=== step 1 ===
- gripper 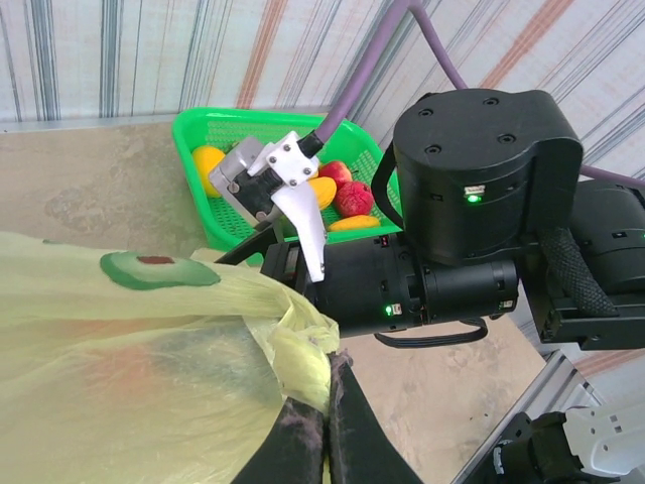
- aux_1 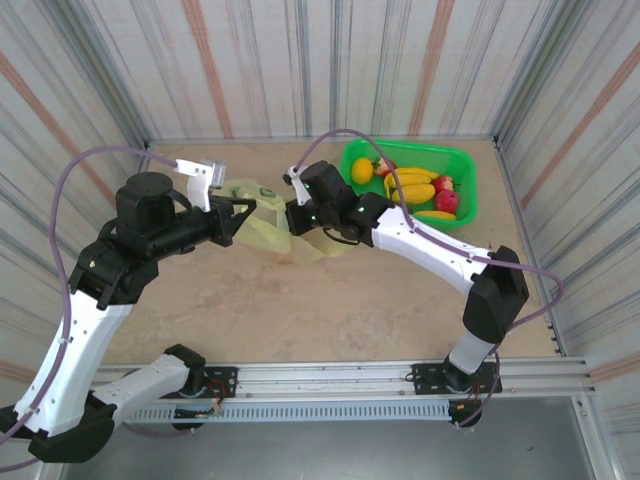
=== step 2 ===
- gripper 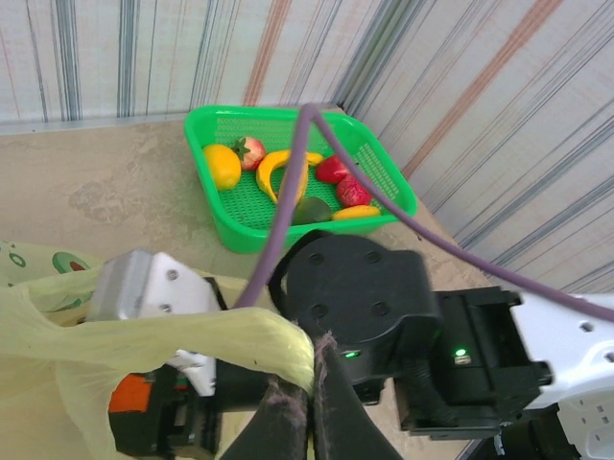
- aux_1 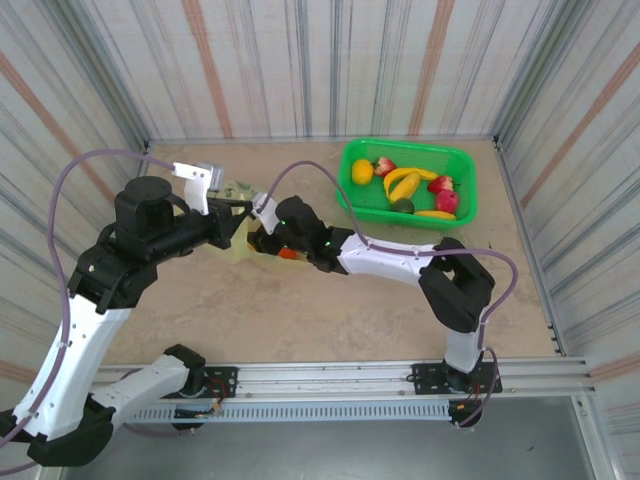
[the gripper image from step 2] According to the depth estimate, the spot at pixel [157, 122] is 677 mm from the camera.
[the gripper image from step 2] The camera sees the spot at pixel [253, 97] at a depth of 823 mm.
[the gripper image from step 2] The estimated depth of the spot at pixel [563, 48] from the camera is 636 mm.
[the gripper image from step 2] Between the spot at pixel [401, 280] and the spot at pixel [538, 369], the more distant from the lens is the spot at pixel [538, 369].
